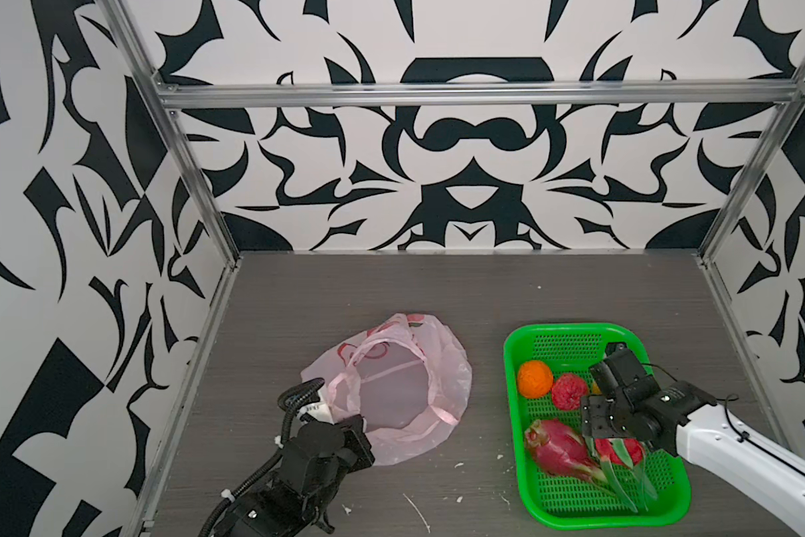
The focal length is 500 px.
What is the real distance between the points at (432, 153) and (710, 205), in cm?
66.2
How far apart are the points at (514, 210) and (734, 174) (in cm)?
49.1
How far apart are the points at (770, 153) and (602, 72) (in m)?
0.41
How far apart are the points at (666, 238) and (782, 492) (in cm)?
87.2
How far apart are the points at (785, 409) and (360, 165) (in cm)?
102.4
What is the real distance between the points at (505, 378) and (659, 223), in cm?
61.1
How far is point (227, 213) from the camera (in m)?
1.21
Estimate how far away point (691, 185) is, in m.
1.16
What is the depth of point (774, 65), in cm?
94.7
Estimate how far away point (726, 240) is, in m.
1.22
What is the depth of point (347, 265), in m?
1.25
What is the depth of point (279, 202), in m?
1.17
